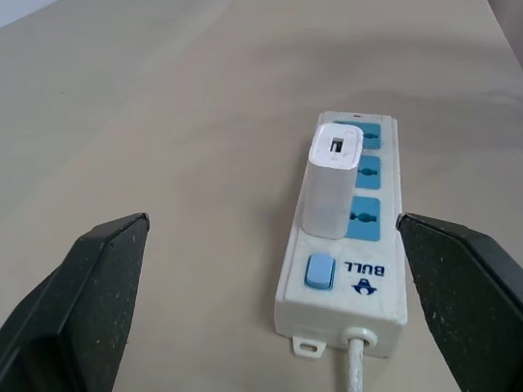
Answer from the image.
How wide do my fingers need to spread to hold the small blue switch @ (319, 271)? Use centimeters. Something like 1.2cm.
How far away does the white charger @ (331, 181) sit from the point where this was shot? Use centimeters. 16.2cm or so.
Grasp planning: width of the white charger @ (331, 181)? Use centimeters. Around 2.2cm, I'd say.
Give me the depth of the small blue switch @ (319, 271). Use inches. I'd say 6.5in.
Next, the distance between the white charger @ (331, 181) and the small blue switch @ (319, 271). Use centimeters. approx 4.0cm
